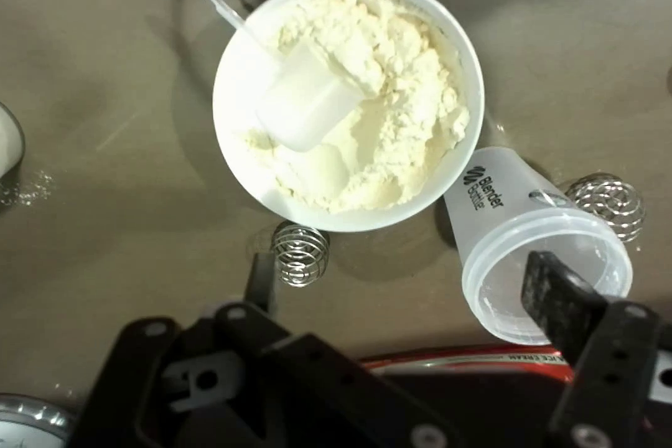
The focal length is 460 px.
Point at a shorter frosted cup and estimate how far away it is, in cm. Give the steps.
Pixel: (505, 193)
Endpoints: (478, 320), (569, 199)
Span in the image = √((569 − 478)² + (320 − 199)²) = 151 px
True span ≈ 9.0 cm
Distance from the camera = focal length × true span ÷ span in the image = 460 × 9.0 ÷ 151 = 27.4 cm
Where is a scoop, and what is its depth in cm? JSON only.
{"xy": [305, 102], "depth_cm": 27.7}
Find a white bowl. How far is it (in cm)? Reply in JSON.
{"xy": [347, 218], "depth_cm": 33.1}
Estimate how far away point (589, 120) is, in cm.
34.5
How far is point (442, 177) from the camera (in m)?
0.298
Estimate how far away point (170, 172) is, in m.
0.380
